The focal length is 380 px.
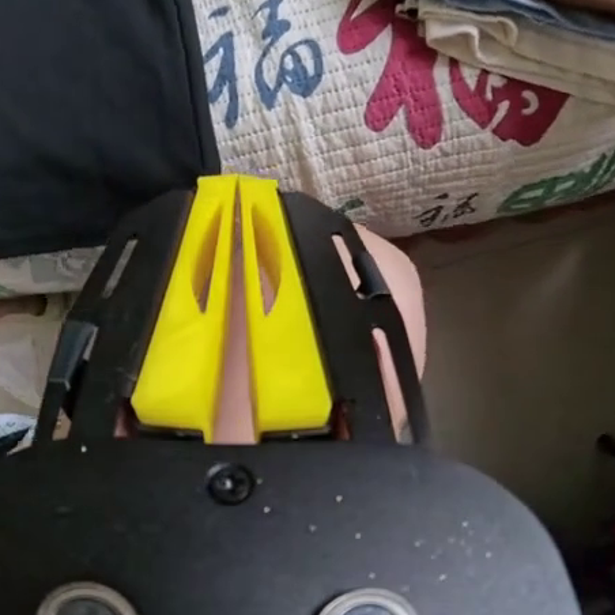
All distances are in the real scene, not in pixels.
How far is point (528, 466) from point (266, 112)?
2.988ft

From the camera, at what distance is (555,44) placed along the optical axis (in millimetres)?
197

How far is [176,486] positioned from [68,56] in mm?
329

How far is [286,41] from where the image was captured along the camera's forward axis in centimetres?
22.1

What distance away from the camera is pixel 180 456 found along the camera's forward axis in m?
0.055

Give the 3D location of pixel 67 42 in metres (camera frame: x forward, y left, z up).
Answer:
(0.218, 0.197, 0.209)

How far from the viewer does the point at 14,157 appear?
24.0cm

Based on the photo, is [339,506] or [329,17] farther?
[329,17]

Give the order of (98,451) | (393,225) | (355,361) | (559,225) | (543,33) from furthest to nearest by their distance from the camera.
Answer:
(559,225), (393,225), (543,33), (355,361), (98,451)

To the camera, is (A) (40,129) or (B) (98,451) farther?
(A) (40,129)

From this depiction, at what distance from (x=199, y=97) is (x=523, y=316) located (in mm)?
741

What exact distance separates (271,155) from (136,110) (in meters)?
0.107

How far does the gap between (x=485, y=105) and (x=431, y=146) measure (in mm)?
50

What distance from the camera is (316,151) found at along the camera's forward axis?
0.253 metres

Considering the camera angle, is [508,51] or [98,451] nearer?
[98,451]

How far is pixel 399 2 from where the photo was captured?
0.212 m

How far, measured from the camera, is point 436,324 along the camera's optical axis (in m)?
0.745

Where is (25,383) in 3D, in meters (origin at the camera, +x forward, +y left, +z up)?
(0.832, 0.705, -0.247)

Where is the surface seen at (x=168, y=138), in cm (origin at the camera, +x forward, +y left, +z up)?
(23.7, 9.8, 11.7)

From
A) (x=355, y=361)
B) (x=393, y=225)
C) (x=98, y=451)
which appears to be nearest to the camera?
(x=98, y=451)

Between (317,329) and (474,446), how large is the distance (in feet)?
2.750

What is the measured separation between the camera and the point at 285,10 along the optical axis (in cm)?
21.7

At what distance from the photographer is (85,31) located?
216mm
